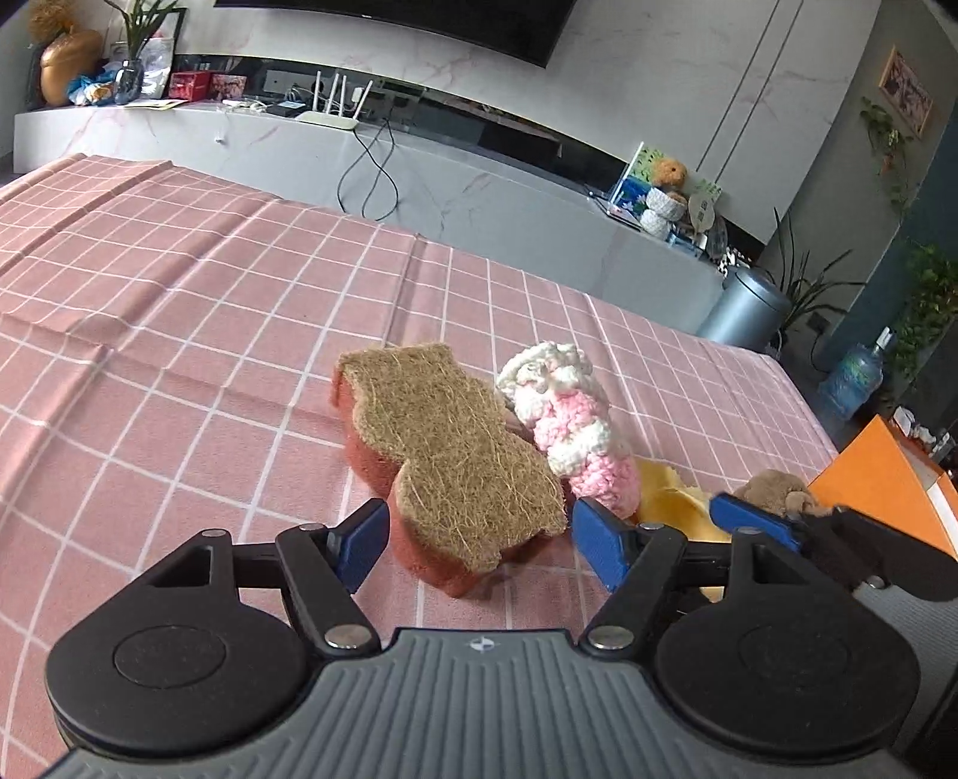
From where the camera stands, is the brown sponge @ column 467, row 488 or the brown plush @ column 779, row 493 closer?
brown sponge
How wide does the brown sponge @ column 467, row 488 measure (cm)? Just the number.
7.1
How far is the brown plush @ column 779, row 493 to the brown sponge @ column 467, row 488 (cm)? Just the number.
20.5
